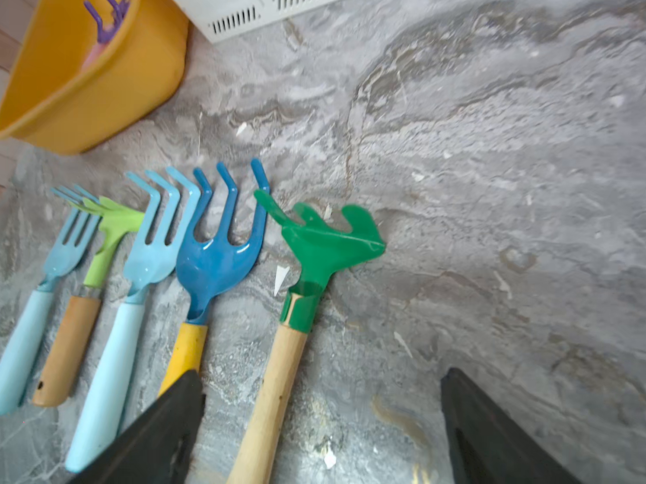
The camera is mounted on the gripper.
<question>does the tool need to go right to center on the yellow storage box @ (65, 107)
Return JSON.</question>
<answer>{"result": false}</answer>
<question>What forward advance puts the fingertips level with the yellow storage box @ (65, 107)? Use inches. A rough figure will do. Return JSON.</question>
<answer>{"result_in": 10}</answer>
